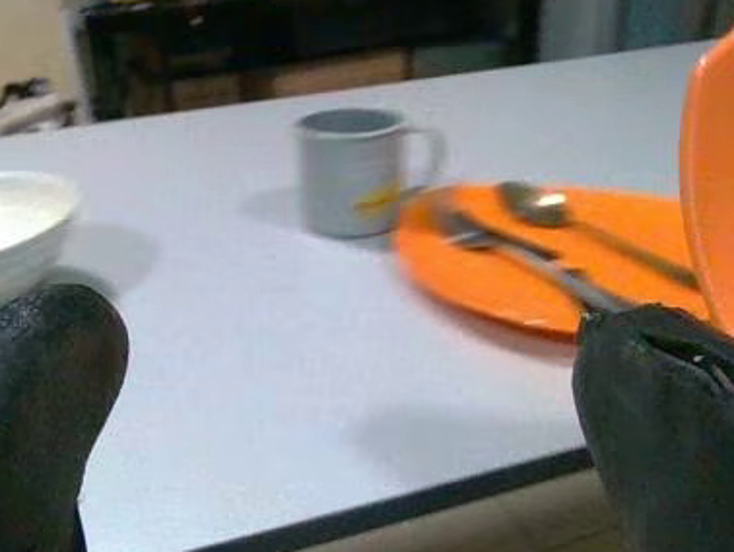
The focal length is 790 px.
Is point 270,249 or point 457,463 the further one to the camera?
point 270,249

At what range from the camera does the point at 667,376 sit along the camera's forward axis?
81 millimetres

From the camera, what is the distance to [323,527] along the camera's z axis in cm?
31.7

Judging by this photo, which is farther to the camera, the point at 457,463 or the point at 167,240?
the point at 167,240

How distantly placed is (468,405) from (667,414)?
1.008 ft

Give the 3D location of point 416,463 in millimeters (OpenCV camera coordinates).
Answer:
(21, 81, 346)

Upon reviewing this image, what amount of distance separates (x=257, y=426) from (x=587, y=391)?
28.7 centimetres

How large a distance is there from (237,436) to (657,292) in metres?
0.257

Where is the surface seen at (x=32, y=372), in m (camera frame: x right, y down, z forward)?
(-0.031, 0.009, 0.071)

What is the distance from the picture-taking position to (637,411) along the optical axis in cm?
8.7

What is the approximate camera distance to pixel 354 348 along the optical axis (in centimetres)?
42.9

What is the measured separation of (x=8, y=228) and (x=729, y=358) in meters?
0.493

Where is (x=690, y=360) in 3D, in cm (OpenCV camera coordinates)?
(3.2, 0.8, 8.1)

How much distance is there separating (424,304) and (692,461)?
0.391 m

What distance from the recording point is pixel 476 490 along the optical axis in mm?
343

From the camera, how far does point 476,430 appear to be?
1.206 feet

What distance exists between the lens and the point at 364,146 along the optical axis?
523 millimetres

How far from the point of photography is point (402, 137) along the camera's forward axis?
546 millimetres

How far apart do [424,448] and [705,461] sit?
0.938 ft

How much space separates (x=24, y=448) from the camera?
68 millimetres
